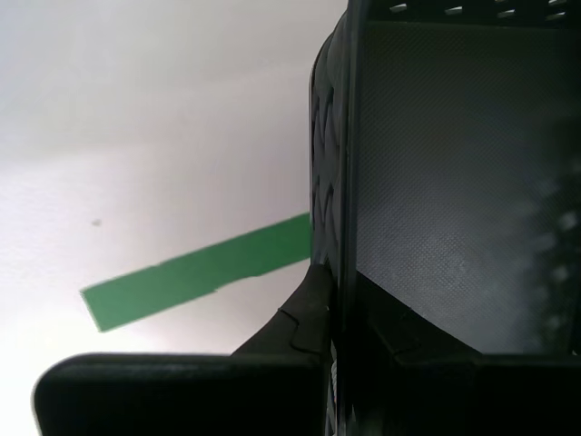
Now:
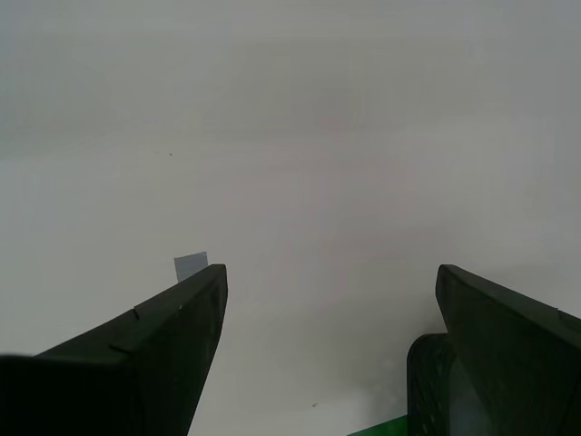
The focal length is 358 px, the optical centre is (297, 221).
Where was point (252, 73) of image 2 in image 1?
out of view
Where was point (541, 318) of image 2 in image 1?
on the gripper
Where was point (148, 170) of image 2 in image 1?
out of view
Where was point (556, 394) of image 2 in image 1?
on the gripper
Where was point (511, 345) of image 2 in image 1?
on the gripper
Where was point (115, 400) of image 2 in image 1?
on the gripper
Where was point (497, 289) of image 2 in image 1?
on the gripper
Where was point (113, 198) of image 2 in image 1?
out of view
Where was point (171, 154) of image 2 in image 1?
out of view
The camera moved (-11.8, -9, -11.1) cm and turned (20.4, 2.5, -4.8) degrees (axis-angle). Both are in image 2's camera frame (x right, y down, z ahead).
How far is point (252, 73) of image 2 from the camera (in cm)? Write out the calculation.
In image 1: out of view, so can't triangulate
Depth ≈ 27.7 cm
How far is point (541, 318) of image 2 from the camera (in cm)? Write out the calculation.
In image 1: it moves with the camera, so can't triangulate
Depth ≈ 6.9 cm
